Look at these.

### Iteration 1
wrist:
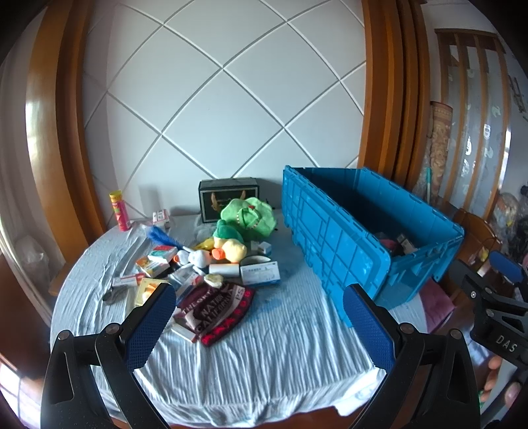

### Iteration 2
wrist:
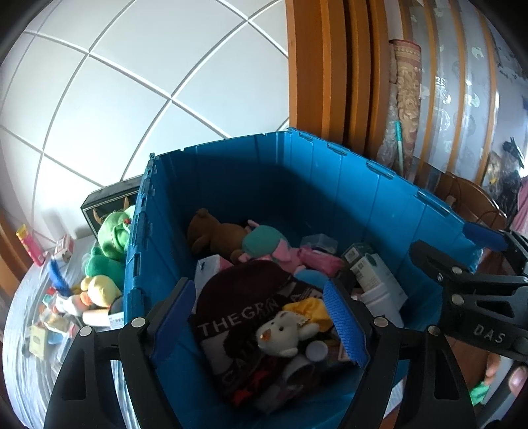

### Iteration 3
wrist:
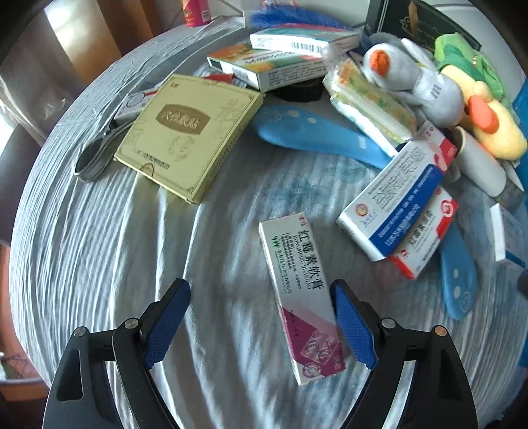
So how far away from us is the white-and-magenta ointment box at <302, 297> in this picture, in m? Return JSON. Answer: {"estimate_m": 0.103}
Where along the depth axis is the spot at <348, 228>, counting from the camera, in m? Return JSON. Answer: {"estimate_m": 0.116}
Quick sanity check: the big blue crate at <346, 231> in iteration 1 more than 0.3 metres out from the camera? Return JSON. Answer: {"estimate": true}
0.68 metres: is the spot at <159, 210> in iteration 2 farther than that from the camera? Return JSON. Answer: {"estimate": false}
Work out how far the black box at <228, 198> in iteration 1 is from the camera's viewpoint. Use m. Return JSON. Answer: {"estimate_m": 0.900}
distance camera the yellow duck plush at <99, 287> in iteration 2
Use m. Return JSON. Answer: {"estimate_m": 0.351}
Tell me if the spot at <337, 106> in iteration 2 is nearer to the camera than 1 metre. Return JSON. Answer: {"estimate": true}
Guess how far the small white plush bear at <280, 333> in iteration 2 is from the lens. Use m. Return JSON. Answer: {"estimate_m": 0.196}
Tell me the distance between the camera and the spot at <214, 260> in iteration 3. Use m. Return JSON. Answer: {"estimate_m": 0.124}
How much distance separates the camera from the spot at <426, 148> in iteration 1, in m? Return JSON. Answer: {"estimate_m": 0.930}
